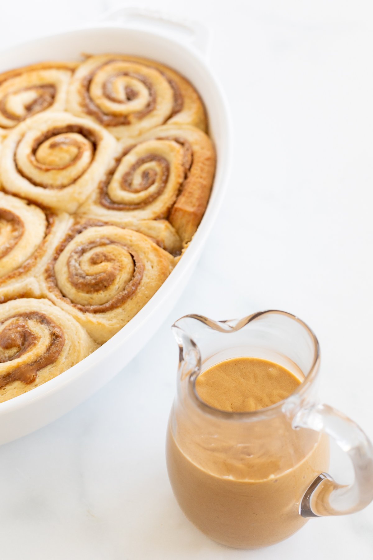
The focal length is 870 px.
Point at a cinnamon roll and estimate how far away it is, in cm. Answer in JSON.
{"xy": [133, 95], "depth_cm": 54.8}
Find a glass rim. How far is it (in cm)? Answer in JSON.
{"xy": [275, 405], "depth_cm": 33.2}
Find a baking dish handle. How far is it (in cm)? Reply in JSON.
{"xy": [161, 25], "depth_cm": 57.3}
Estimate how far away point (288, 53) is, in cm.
65.3
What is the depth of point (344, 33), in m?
0.670
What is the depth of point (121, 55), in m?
0.575
